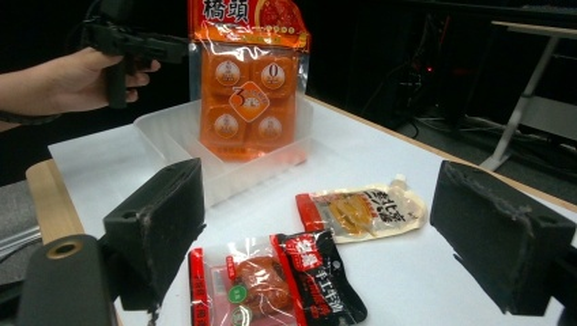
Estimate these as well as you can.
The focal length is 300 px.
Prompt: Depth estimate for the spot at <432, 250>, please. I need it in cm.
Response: It's 33.8 centimeters away.

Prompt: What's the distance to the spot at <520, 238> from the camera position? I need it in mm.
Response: Its depth is about 63 millimeters.

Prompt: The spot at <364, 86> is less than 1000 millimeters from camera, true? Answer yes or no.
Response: no

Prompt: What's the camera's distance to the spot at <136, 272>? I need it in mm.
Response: I'd say 65 millimeters.

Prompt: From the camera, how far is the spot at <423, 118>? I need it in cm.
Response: Its depth is about 204.2 centimeters.

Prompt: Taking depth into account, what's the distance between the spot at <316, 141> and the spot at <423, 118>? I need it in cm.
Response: Estimated: 176.5 centimeters.

